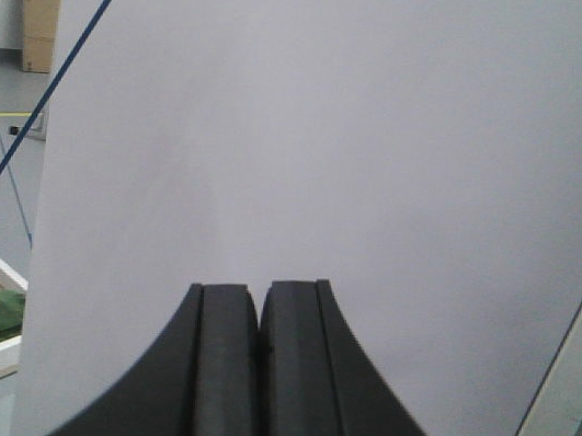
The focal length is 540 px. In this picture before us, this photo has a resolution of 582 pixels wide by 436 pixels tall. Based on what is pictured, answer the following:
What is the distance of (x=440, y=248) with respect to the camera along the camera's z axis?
17.98 inches

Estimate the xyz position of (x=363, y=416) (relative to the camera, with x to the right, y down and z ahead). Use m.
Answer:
(0.010, 0.027, 0.077)

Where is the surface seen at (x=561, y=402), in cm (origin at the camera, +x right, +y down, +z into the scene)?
(20.1, 13.7, 43.1)

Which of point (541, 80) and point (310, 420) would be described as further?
point (541, 80)

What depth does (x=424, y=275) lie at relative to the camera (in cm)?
46.8

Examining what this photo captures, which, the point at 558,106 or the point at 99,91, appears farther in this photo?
the point at 99,91

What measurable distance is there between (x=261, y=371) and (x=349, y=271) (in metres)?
0.417

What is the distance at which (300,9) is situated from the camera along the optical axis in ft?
1.561

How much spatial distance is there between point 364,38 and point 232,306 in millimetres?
393

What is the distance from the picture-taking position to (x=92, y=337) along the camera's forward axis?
0.708m

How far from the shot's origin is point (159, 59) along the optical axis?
563mm

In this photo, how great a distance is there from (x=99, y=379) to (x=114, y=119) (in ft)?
1.134

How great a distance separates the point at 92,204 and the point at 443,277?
1.400 ft

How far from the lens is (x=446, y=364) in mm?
475

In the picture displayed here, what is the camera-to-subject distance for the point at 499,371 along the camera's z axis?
1.489ft

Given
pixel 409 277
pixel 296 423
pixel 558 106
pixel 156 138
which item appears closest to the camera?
pixel 296 423

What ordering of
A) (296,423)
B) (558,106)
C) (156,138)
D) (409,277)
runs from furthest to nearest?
(156,138) > (409,277) > (558,106) > (296,423)

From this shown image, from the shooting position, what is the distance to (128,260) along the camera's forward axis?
2.114ft

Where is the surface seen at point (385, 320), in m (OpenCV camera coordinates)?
(0.083, 0.090, 0.495)

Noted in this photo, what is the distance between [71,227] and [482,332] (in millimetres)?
502

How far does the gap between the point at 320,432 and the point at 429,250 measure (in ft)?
1.310

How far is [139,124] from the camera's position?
0.595 m

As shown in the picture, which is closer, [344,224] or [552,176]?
[552,176]
